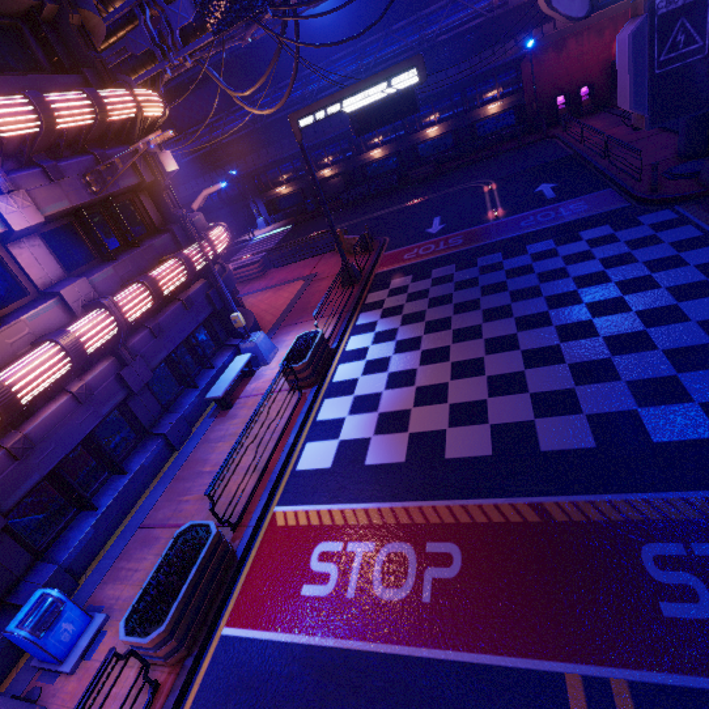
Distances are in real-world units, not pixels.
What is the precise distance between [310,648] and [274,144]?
151 ft

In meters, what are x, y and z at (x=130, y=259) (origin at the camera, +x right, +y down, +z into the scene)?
(-6.68, -2.81, 12.15)

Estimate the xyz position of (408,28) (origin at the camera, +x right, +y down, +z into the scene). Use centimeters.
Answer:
(405, -2496, 3297)

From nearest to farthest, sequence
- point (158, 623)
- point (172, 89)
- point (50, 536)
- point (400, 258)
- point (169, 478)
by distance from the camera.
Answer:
1. point (158, 623)
2. point (50, 536)
3. point (169, 478)
4. point (400, 258)
5. point (172, 89)

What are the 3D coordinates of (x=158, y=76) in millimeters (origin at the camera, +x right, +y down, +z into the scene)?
(-8682, -12263, 18374)

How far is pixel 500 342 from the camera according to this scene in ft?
39.0

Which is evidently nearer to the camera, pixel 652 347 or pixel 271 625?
pixel 271 625

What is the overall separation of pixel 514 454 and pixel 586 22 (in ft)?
119

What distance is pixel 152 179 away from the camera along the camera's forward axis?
1342 centimetres

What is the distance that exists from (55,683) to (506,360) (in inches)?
459

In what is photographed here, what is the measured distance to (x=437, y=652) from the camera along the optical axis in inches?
232

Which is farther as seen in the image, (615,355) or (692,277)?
(692,277)

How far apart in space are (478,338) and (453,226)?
38.0 ft

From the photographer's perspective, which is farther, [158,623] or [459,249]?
[459,249]

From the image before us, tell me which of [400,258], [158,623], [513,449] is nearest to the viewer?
[158,623]

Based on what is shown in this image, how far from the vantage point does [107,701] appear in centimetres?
655

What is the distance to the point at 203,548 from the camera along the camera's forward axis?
773cm

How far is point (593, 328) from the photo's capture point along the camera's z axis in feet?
36.0

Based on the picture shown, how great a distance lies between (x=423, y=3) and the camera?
47.3 metres

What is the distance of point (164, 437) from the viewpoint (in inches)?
477

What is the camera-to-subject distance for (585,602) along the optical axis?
5866 millimetres

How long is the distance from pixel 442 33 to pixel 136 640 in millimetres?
42032

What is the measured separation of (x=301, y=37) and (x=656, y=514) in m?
53.3
